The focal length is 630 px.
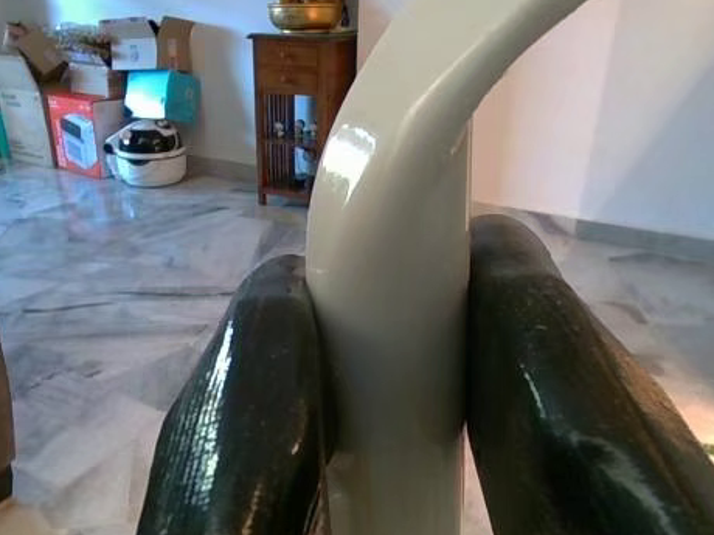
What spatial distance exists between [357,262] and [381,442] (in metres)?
0.03

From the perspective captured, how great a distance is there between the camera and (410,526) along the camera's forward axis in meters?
0.09

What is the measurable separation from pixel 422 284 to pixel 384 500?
0.114ft

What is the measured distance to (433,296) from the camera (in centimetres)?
7.3

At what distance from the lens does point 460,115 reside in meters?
0.07

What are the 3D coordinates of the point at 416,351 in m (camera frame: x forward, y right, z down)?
(0.076, 0.007, 0.010)

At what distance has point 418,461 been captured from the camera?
8.5 centimetres

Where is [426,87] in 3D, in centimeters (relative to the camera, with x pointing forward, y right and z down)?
(6.7, 0.7, -1.9)

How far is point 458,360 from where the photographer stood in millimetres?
80

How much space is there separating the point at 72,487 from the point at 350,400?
1.22 meters

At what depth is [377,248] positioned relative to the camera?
7.1cm

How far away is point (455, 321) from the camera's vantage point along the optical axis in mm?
76

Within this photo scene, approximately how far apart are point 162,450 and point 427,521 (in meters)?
0.04

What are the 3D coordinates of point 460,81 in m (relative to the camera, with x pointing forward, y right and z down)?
(0.067, 0.011, -0.019)

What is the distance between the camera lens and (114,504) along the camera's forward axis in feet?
3.54

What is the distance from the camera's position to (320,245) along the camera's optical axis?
77 mm

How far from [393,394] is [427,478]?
0.056ft

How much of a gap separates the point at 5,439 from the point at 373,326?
113.2cm
